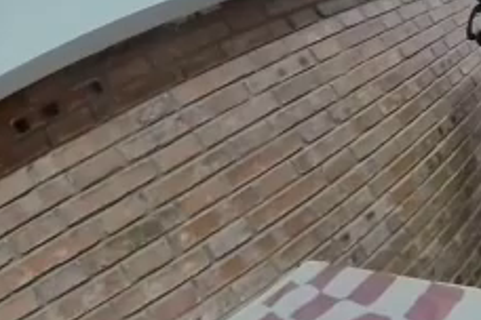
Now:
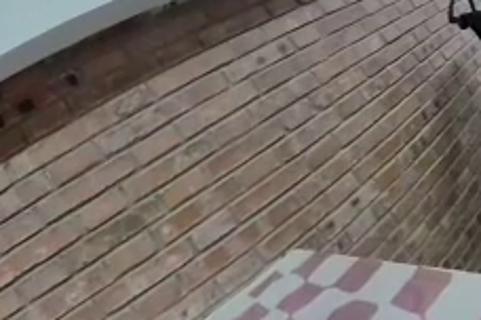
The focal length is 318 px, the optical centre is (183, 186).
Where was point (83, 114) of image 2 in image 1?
[106, 121]
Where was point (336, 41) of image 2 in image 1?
[355, 55]
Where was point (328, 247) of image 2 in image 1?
[342, 259]
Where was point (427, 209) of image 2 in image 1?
[440, 224]
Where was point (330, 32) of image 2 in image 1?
[349, 46]
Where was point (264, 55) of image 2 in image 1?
[285, 68]
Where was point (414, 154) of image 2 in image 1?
[429, 169]
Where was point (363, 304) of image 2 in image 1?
[377, 316]
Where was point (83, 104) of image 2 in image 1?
[106, 110]
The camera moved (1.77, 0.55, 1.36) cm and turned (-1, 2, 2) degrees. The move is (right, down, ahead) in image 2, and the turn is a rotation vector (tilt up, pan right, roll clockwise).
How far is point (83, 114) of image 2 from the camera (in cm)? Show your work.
Match in image 1: (106, 121)
Lens distortion: small
Without the rotation = (106, 121) rotated by (1, -2, -2) degrees = (91, 118)
Disparity in x = 91 − 83 = 8 px, too small to triangulate
Estimated depth ≈ 68.3 cm
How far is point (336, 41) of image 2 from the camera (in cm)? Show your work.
Match in image 1: (355, 55)
Lens distortion: too large to triangulate
Estimated depth ≈ 86.1 cm
